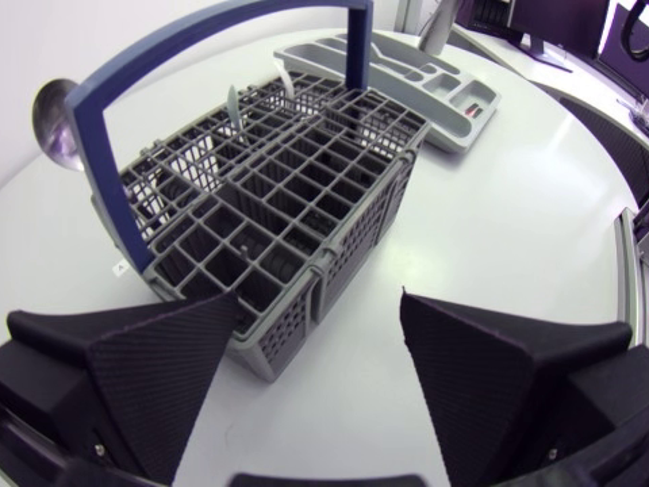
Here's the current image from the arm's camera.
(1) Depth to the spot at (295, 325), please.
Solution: 17.8cm
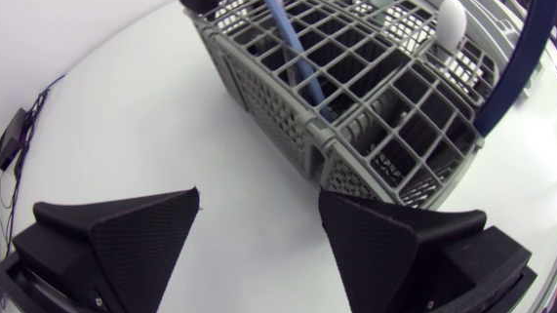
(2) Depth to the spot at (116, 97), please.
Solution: 28.1cm
